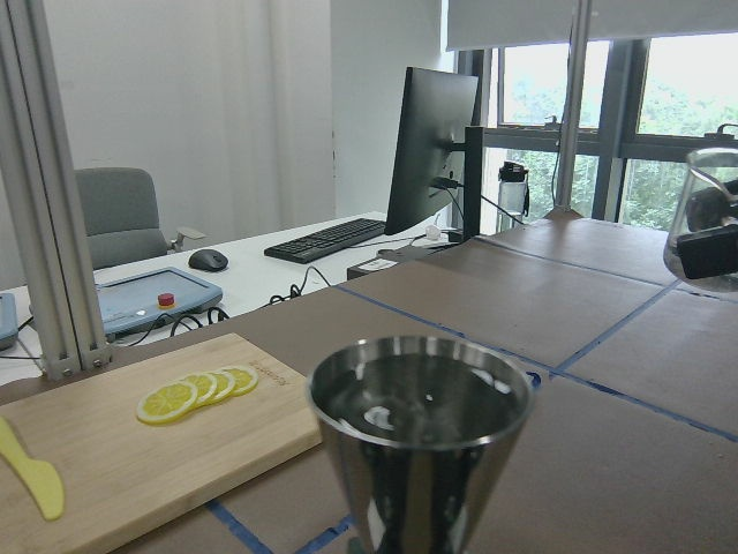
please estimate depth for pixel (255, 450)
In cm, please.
about 46.2 centimeters

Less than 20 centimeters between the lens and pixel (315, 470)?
no

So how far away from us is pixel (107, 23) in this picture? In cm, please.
about 228.9 centimeters

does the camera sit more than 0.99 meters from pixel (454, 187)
yes

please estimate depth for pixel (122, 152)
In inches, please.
about 96.8 inches

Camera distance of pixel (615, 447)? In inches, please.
about 19.5 inches

